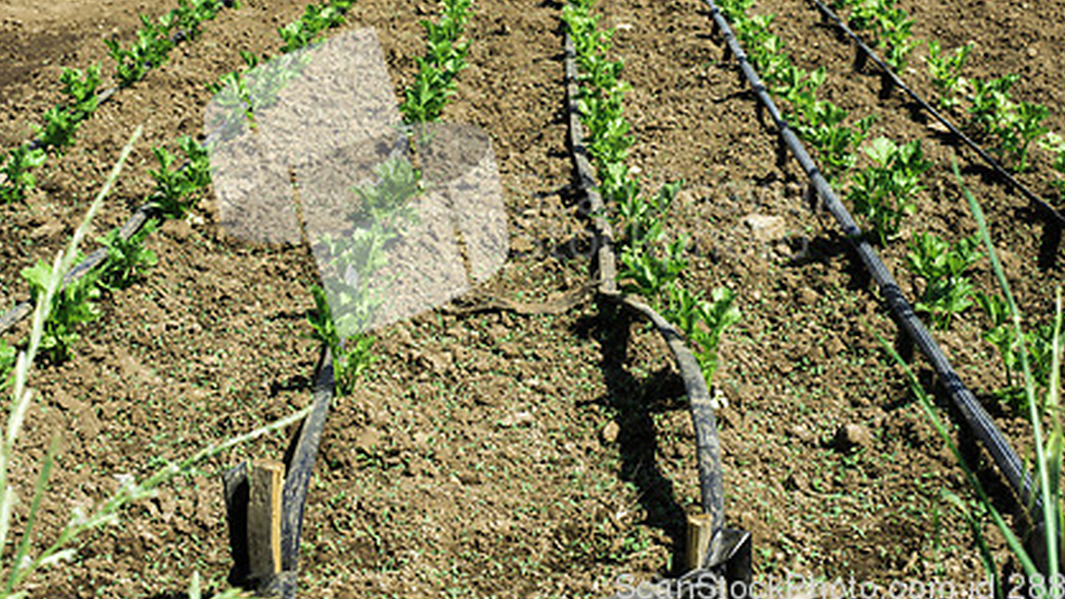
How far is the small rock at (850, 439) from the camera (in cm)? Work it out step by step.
Edges: (833, 438), (872, 438)
Actual size ≈ 14.3 cm
Size in the image = 872 - 833 = 39 px
Focal length ≈ 840 px
Distance = focal length * actual size / size in the image = 840 * 14.3 / 39 = 308.0 cm
